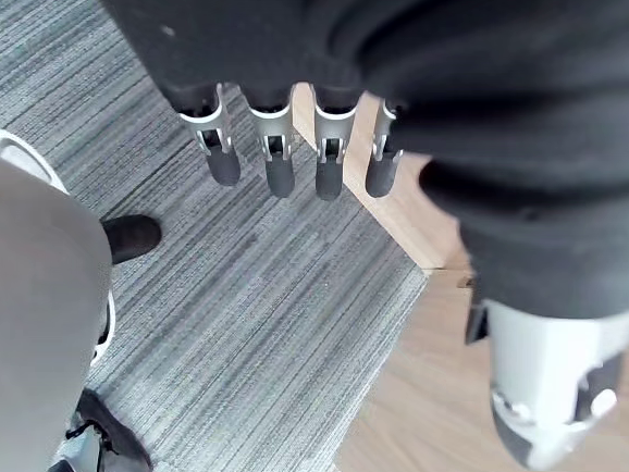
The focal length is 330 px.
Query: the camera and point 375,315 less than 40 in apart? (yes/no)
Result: Yes
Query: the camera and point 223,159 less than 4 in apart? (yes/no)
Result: No
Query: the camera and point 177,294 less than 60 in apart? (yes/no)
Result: Yes
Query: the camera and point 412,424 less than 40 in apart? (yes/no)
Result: Yes
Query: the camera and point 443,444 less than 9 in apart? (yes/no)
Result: No
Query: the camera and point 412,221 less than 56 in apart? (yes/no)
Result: Yes
